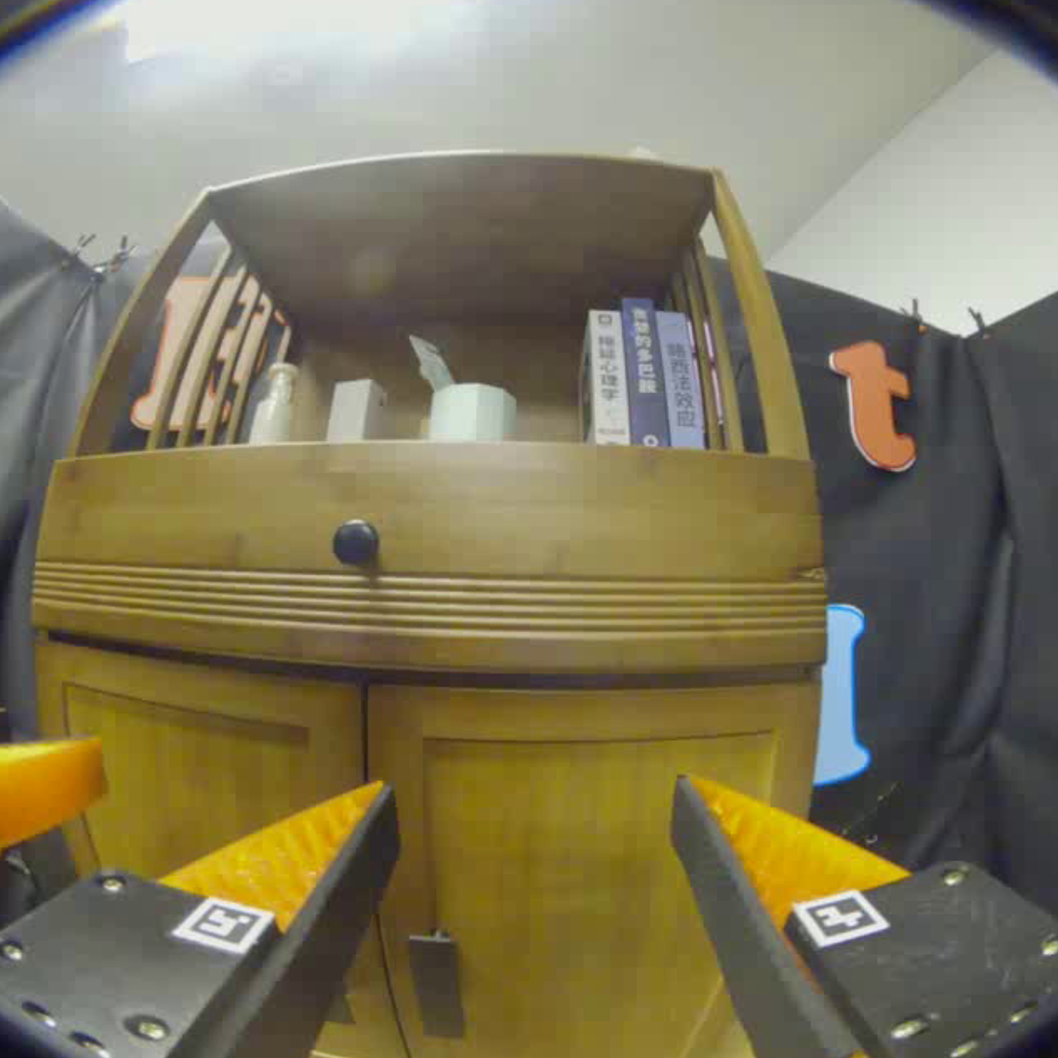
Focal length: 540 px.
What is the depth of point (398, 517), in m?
0.302
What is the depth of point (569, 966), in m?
0.253
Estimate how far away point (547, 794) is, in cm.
27.8
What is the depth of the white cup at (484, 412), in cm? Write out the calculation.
Physical span ≈ 8.9 cm
Opposite edges: (430, 412), (515, 412)
Apparent span = 515 - 430 = 85 px
Distance = focal length · physical span / apparent span = 540 · 8.9 / 85 = 56.5 cm
